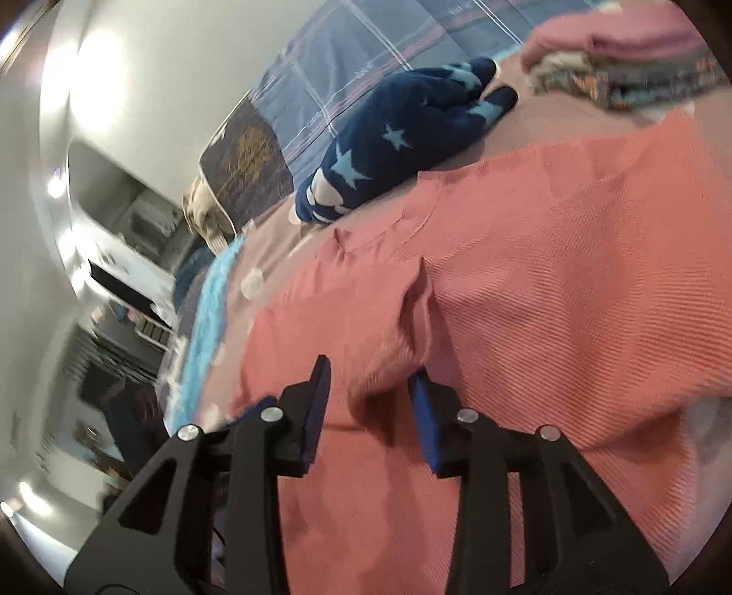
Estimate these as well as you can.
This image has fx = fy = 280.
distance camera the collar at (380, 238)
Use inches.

9.6 inches

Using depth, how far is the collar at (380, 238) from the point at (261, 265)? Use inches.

17.3 inches

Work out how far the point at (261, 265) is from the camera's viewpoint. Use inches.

23.9 inches

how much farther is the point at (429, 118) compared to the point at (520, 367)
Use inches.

3.5 inches

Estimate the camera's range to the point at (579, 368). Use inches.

3.4 inches

